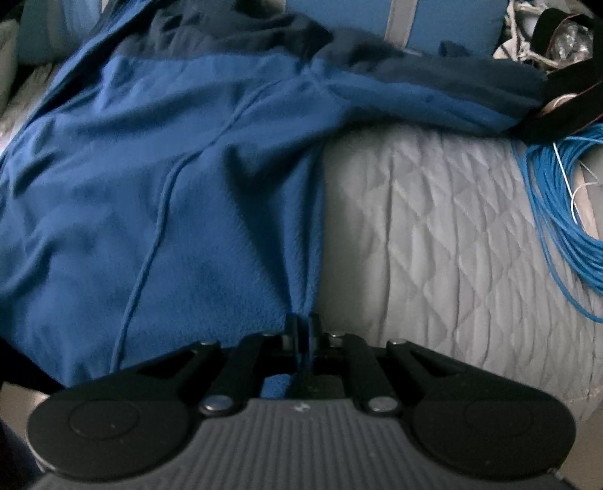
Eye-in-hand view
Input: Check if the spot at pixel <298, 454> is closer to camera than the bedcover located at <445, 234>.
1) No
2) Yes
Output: 2
